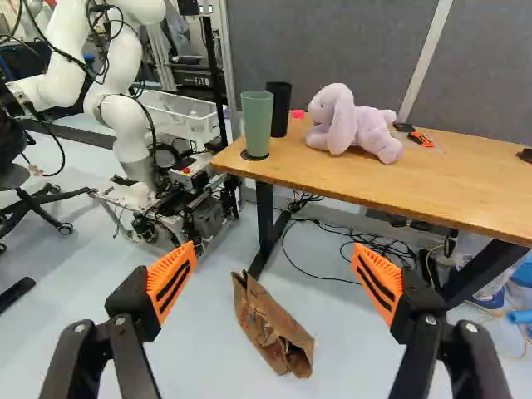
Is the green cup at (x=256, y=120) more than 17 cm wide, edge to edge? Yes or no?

no

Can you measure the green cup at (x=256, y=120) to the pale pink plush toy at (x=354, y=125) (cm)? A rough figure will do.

28

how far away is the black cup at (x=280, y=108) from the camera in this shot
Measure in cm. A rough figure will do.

65

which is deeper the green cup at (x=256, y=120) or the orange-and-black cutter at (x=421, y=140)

orange-and-black cutter

